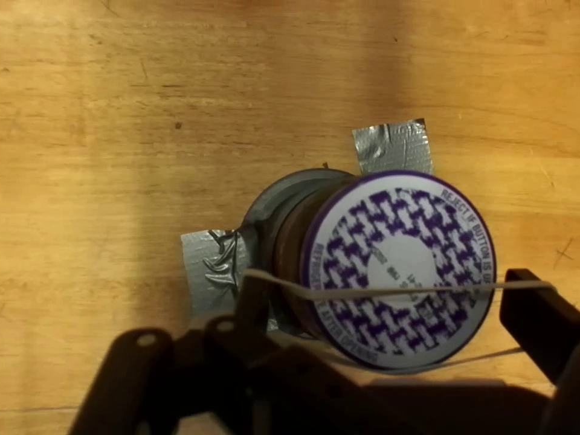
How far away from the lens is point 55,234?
254 mm

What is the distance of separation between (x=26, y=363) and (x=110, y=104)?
0.500 feet

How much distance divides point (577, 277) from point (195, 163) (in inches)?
10.18

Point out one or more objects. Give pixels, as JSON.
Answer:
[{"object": "rubber band", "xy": [397, 292]}]

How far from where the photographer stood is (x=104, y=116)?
0.259 m

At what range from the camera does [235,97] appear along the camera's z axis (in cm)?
26.8

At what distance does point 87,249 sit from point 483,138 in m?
0.252

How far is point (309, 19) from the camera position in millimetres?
274

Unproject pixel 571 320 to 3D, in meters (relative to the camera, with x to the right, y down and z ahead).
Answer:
(0.079, 0.029, 0.122)

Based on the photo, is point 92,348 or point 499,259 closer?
point 92,348

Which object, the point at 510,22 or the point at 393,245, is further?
the point at 510,22

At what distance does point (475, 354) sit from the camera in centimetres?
27.8

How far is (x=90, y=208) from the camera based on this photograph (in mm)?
257

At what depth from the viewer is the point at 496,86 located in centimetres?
28.7

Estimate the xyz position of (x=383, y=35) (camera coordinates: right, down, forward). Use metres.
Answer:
(0.059, -0.115, 0.279)

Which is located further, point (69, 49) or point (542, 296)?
point (69, 49)

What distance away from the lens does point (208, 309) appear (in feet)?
0.851

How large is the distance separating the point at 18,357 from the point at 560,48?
385 mm
